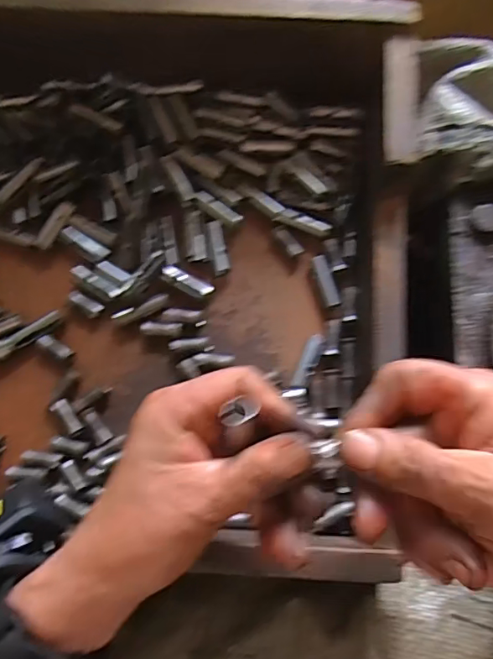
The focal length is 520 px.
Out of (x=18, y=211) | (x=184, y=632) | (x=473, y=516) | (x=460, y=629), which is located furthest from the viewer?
(x=18, y=211)

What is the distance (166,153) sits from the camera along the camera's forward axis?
1.232 feet

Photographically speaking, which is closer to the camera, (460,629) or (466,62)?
(460,629)

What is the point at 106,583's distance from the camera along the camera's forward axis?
0.717ft

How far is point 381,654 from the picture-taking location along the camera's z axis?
0.305m

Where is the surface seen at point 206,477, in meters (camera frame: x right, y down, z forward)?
(-0.017, 0.062, 0.218)

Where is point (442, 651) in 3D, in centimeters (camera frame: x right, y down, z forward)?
(11.1, 18.2, 29.5)

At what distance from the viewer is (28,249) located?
370 mm

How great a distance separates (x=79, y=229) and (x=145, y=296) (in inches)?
2.78

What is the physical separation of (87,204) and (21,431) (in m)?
0.163

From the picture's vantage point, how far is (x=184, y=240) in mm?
369

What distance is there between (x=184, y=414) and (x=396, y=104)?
221 millimetres

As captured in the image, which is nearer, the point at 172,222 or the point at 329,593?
the point at 329,593

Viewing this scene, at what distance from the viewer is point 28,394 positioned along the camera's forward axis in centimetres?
35.3

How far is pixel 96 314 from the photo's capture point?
359 mm

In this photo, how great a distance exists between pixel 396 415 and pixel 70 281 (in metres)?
0.243

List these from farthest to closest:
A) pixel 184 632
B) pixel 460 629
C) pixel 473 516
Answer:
pixel 184 632, pixel 460 629, pixel 473 516

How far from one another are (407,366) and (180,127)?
240mm

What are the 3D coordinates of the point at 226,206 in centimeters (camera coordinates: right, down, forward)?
(-1.4, -8.6, 36.7)

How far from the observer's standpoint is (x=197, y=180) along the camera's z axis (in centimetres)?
37.9

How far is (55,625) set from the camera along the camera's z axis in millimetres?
222

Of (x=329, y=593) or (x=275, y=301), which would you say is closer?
(x=329, y=593)

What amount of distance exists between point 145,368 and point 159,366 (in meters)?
0.010
